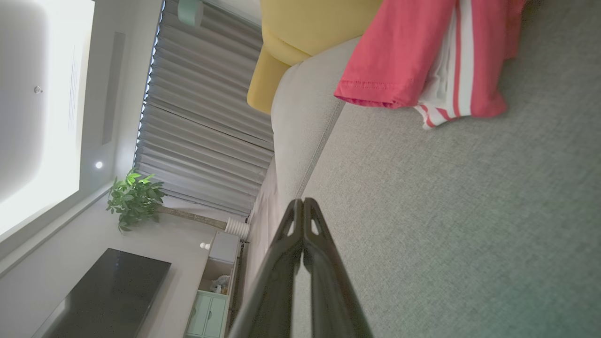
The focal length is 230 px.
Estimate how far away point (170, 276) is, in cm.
265.0
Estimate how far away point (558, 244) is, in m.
0.10
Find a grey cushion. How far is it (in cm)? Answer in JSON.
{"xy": [460, 203], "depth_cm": 14.0}
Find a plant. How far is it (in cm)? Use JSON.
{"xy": [134, 195], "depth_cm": 298.5}
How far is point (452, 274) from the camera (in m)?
0.13
